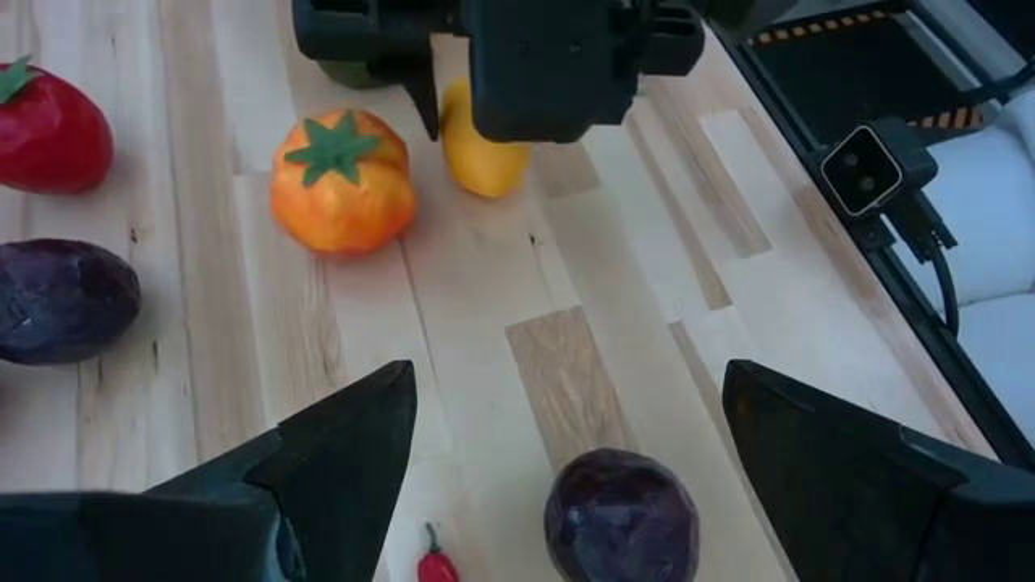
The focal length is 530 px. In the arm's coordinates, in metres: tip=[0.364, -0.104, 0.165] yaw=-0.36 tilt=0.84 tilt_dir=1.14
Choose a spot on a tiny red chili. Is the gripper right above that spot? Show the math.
Tiny red chili: pixel (432, 556)
Where the gripper would land: (522, 495)
Error right in the picture ≈ -0.041 m
Error up in the picture ≈ -0.027 m
Picture right, in the arm's axes = (cos(yaw), sin(yaw)) = (cos(-0.36), sin(-0.36)) = (0.936, -0.352)
Picture up, in the arm's axes = (-sin(yaw), cos(yaw)) = (0.352, 0.936)
Move = error right · picture right + error up · picture up = -0.041 · (0.936, -0.352) + (-0.027) · (0.352, 0.936) = (-0.048, -0.011) m
Target = tip + move = (0.364, -0.104) + (-0.048, -0.011) = (0.316, -0.115) m
Distance to move = √((-0.048)² + (-0.011)²) = 0.049 m
Lined up (within 0.02 m)? 0.049 ≥ 0.02, so no
